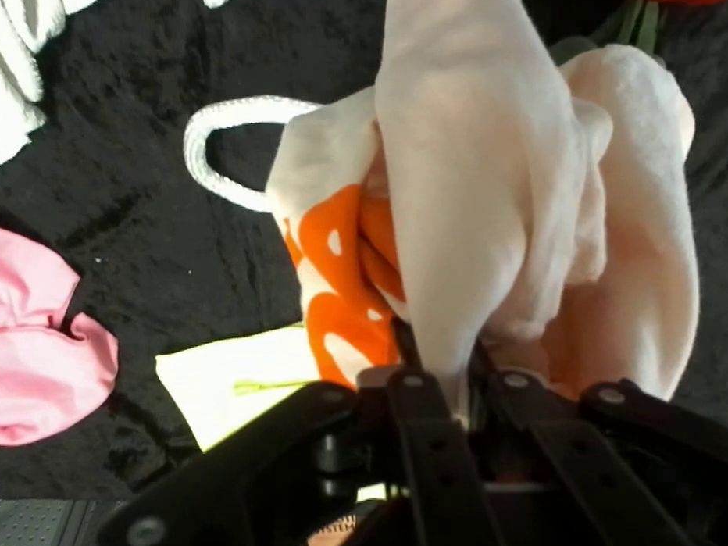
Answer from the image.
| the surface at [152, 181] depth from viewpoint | 0.416 m |
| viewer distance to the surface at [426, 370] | 0.140 m |
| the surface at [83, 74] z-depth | 0.378 m |
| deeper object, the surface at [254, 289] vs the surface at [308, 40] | The surface at [254, 289] |
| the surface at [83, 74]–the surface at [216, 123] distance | 0.095 m |
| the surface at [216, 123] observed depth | 0.388 m |
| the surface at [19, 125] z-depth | 0.373 m |
